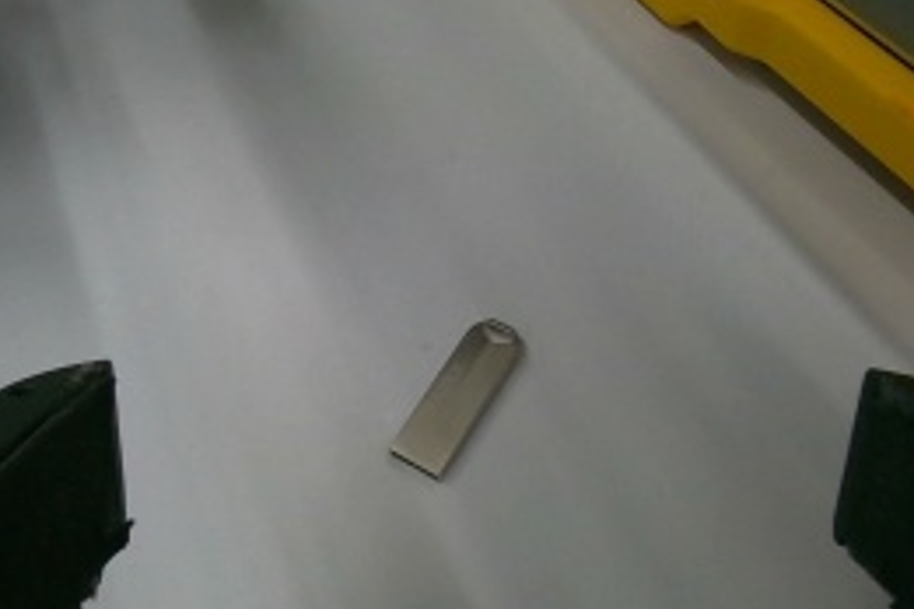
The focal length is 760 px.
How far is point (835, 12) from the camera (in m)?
0.18
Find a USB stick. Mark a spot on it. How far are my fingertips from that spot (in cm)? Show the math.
Where the fingertips would meet: at (461, 390), depth: about 11.2 cm
USB stick: at (457, 397), depth: about 16.6 cm
Forward = object depth - fingertip depth = 16.6 - 11.2 = 5.4 cm
Right of the fingertips: about 0.3 cm
Down from the fingertips: about 0.5 cm
Straight-line distance = sqrt(forward^2 + right^2 + down^2) = sqrt(5.4^2 + 0.3^2 + 0.5^2) = 5.4 cm
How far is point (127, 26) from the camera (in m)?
0.25
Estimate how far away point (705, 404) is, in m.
0.16
